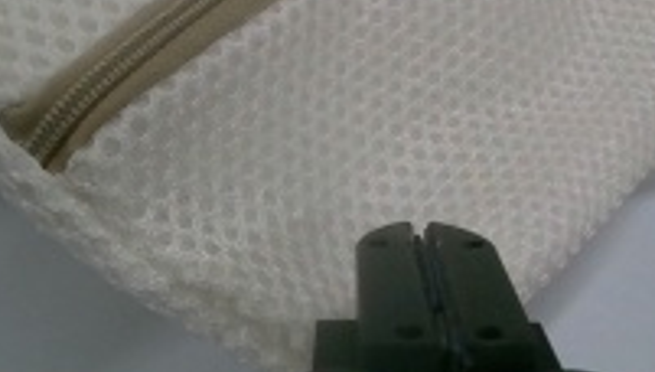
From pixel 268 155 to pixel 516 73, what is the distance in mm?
73

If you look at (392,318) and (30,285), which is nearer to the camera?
(392,318)

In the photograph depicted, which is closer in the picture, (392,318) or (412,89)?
(392,318)

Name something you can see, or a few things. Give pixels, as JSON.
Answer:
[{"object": "mesh bag", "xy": [395, 57]}]

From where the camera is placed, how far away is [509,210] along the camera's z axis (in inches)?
6.39

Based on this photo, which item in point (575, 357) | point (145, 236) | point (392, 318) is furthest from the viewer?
point (575, 357)

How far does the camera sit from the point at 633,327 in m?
0.225

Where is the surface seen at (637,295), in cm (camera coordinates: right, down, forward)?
(10.5, 3.7, 23.4)

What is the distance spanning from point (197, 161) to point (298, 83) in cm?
2.7

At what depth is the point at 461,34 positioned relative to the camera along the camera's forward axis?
0.541 feet

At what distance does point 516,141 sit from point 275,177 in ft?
0.215

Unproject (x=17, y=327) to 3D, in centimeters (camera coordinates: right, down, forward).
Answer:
(-6.9, 3.2, 15.8)

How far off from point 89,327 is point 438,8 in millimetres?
108

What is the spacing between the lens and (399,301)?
0.287 ft

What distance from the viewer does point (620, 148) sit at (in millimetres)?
179

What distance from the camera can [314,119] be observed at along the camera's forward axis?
5.52 inches

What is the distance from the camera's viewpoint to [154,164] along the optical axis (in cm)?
11.5

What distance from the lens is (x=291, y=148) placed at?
0.137m
